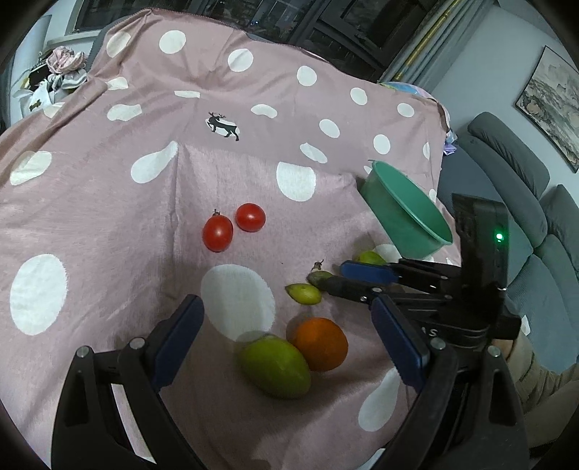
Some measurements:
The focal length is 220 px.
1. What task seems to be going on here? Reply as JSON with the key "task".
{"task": "picking up fruit- or vegetable-like items from a spotted cloth with hand-held grippers"}
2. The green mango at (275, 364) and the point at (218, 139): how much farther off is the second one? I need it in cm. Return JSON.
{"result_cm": 19.1}
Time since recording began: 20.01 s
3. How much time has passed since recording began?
20.01 seconds
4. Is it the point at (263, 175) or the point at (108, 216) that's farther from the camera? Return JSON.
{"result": "point at (263, 175)"}
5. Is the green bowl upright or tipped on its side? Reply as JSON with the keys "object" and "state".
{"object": "green bowl", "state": "tipped on its side"}
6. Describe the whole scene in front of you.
Several fruit- or vegetable-like items in red, orange and green are spread on a mauve cloth with white spots. A green bowl lies tipped on its side near the far edge, and a hand on the right holds a black gripper-like device over the cloth. Dark grey cushioned seating and a framed picture on a pale wall are visible on the right.
